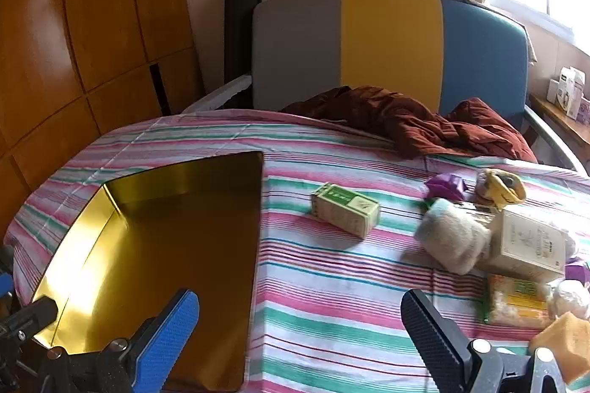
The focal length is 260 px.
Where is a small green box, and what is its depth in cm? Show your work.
Pixel: (344, 208)
Edges: (336, 227), (353, 191)
Span in the image = √((353 − 336)² + (227 − 191)²) = 40 px
True span ≈ 4.3 cm
Depth = focal length × true span ÷ span in the image = 260 × 4.3 ÷ 40 = 27.9 cm
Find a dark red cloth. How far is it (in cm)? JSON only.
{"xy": [415, 122], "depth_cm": 37.0}
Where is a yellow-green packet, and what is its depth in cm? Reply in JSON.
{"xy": [514, 300], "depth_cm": 17.4}
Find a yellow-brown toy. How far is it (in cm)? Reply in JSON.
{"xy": [500, 184], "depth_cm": 25.4}
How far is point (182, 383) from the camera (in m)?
0.17
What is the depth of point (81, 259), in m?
0.27
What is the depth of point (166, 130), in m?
0.58
